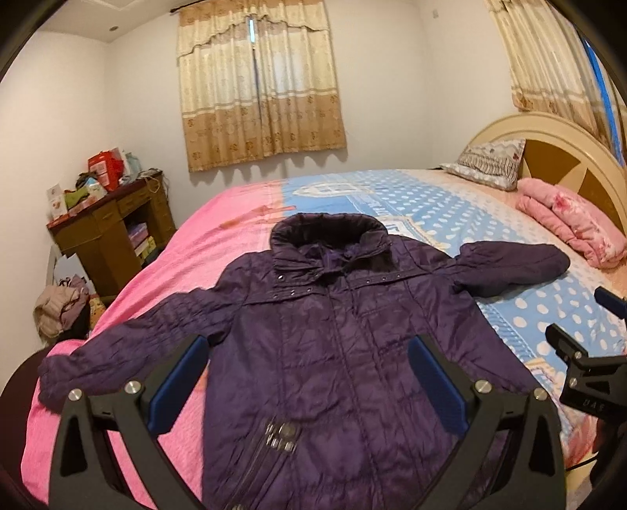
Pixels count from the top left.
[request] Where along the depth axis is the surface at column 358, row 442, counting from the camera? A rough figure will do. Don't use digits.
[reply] Seventeen centimetres
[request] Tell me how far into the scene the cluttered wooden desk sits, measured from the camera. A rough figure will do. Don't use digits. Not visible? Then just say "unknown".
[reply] One hundred eleven centimetres
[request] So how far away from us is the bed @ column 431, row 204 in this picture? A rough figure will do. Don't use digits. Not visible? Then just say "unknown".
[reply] Seventy-one centimetres
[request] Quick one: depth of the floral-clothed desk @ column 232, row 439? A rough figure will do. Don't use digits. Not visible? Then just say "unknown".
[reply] unknown
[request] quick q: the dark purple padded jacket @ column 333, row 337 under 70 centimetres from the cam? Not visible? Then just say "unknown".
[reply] Yes
